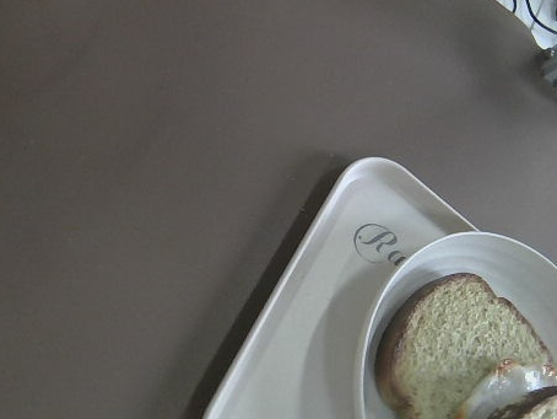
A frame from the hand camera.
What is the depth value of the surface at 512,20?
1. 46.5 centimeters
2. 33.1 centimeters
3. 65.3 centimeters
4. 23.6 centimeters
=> 1.
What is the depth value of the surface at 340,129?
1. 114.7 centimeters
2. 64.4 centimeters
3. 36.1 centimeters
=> 3.
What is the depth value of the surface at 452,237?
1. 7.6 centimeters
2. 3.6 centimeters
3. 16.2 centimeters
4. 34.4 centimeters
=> 4.
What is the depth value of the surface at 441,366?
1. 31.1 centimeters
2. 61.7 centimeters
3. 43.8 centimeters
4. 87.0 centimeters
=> 1.
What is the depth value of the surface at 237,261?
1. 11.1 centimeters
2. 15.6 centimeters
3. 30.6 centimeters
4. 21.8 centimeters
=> 3.
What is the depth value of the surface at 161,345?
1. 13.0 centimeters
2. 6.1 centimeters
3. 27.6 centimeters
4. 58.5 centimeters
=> 3.
